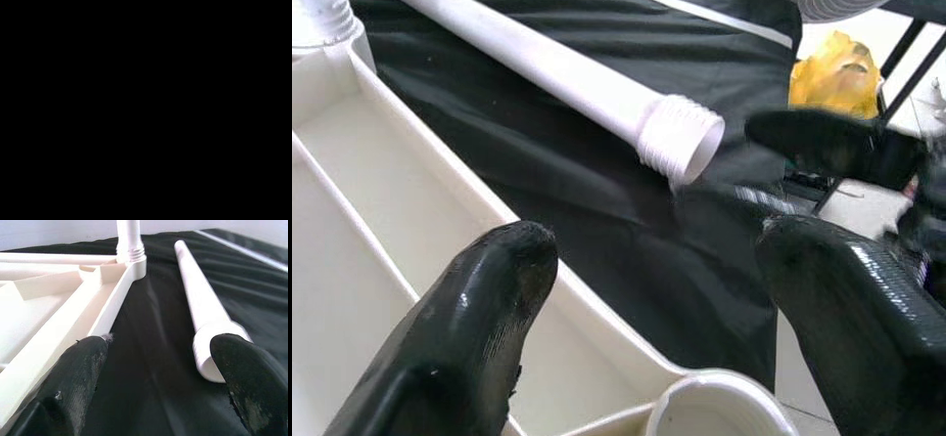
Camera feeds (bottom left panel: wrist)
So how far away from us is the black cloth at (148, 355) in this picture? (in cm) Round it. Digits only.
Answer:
18
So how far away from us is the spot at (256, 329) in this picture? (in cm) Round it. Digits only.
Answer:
20
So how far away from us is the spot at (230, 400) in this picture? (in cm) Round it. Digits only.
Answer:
13
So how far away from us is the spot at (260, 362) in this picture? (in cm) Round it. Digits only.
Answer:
7
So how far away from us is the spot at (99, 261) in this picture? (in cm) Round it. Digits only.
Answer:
30
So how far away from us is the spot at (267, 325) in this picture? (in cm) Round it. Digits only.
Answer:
21
